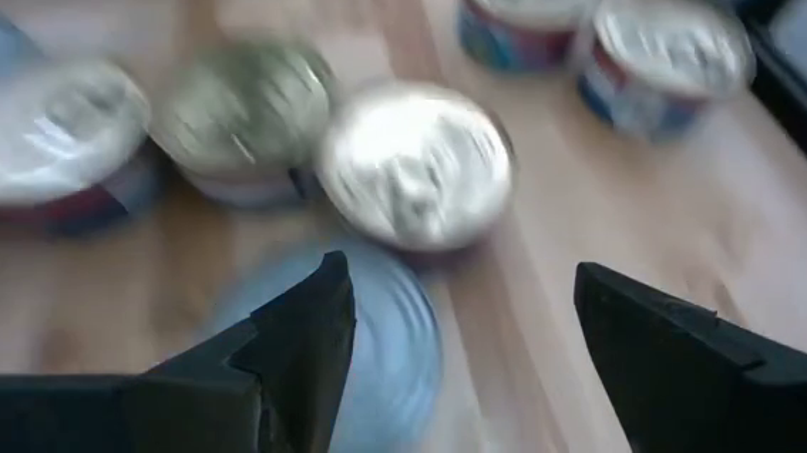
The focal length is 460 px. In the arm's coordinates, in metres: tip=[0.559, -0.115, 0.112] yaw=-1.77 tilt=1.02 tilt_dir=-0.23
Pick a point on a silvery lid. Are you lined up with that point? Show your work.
Silvery lid: at (59, 117)
Going straight down, the gripper lands at: (444, 394)
Offset right in the picture ~ -0.172 m
Offset up in the picture ~ 0.100 m
Picture right, in the arm's axes = (cos(yaw), sin(yaw)) = (cos(-1.77), sin(-1.77)) = (-0.198, -0.980)
Picture up, in the arm's axes = (-sin(yaw), cos(yaw)) = (0.980, -0.198)
Move = offset right * picture right + offset up * picture up = -0.172 * (-0.198, -0.980) + 0.100 * (0.980, -0.198) = (0.132, 0.149) m
Target = tip + move = (0.559, -0.115) + (0.132, 0.149) = (0.691, 0.034) m
Length of the move = sqrt(0.132**2 + 0.149**2) = 0.199 m
Lined up (within 0.02 m)? 0.199 >= 0.02, so no
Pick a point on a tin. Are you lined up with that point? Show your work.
Tin: at (413, 158)
Going straight down, the gripper lands at: (444, 394)
Offset right in the picture ~ -0.015 m
Offset up in the picture ~ 0.086 m
Picture right, in the arm's axes = (cos(yaw), sin(yaw)) = (cos(-1.77), sin(-1.77)) = (-0.198, -0.980)
Picture up, in the arm's axes = (-sin(yaw), cos(yaw)) = (0.980, -0.198)
Move = offset right * picture right + offset up * picture up = -0.015 * (-0.198, -0.980) + 0.086 * (0.980, -0.198) = (0.087, -0.002) m
Target = tip + move = (0.559, -0.115) + (0.087, -0.002) = (0.646, -0.117) m
Length of the move = sqrt(0.087**2 + (-0.002)**2) = 0.087 m
Lined up (within 0.02 m)? 0.087 >= 0.02, so no
